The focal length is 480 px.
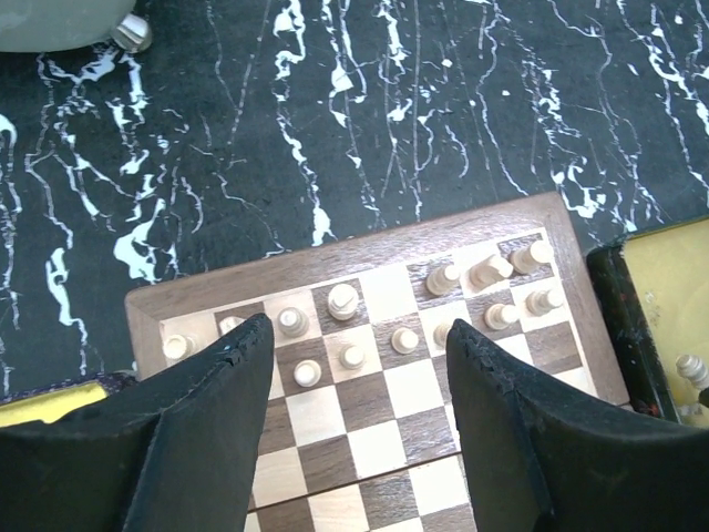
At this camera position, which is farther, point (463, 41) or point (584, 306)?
point (463, 41)

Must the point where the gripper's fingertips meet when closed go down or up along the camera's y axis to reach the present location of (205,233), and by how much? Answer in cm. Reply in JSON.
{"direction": "up", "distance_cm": 4.1}

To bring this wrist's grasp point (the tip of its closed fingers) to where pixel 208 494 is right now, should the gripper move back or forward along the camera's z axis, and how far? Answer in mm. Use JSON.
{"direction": "back", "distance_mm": 62}

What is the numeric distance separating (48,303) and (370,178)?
231 millimetres

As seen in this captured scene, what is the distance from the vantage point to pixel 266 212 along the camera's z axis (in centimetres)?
33.2

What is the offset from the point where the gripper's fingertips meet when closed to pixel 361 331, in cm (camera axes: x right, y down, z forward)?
(0.3, 2.1, 14.6)

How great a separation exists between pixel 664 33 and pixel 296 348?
0.36 m

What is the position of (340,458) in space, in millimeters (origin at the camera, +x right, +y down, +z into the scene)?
(-8, 114, 283)

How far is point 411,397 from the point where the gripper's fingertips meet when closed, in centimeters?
15.6

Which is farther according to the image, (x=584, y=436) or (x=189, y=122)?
(x=189, y=122)

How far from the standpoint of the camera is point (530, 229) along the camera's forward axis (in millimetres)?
309

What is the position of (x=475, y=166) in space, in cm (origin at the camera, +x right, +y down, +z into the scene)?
(8.7, -7.1, 34.1)

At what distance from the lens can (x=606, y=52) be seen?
1.176ft

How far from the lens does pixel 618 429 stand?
2.49 inches

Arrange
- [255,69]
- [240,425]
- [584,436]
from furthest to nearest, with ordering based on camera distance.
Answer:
1. [255,69]
2. [240,425]
3. [584,436]

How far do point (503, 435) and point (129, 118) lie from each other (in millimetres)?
342

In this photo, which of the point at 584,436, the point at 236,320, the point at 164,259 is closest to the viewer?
the point at 584,436

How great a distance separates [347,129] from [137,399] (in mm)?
288

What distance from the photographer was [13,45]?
314 mm

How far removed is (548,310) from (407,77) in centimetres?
19.4

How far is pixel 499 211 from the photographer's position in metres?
0.31

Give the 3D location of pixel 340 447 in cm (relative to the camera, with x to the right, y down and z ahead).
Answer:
(-0.8, 10.8, 28.4)

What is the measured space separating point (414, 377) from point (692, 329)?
0.660ft

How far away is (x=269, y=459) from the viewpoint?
0.28 m

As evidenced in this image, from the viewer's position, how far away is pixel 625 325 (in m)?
0.29

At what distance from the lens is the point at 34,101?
1.115ft
